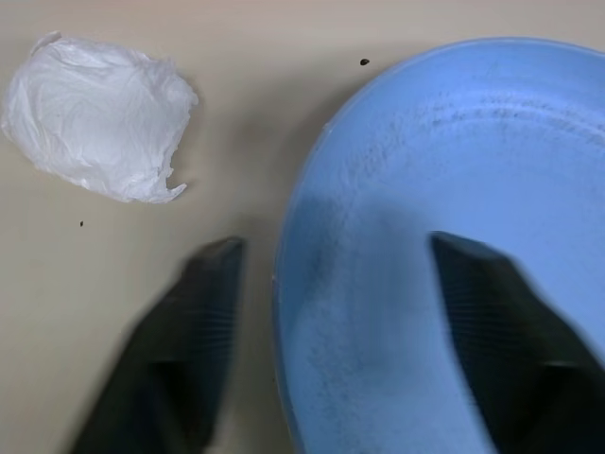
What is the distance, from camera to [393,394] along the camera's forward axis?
0.366ft

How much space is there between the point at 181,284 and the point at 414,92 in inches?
4.29

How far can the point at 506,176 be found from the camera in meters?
0.15

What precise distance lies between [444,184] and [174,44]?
13.0 centimetres

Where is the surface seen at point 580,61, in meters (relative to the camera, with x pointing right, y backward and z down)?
(0.116, -0.154, -0.068)

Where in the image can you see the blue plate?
(454, 228)

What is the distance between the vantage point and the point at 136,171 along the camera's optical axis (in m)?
0.12

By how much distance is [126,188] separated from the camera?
126 mm

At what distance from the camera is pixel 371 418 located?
10.7 cm

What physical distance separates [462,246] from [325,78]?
0.11 meters

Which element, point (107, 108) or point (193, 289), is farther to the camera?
point (107, 108)

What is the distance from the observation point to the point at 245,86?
159 millimetres

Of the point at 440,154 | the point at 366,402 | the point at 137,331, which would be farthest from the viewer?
the point at 440,154

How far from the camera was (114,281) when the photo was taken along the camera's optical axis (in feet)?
0.42

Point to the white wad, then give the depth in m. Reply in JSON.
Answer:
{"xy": [94, 114], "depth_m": 0.122}

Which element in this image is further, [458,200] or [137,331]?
[458,200]

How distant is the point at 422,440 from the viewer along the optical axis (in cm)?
10.7

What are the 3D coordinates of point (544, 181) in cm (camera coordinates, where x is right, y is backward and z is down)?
(10.3, -15.6, -1.9)
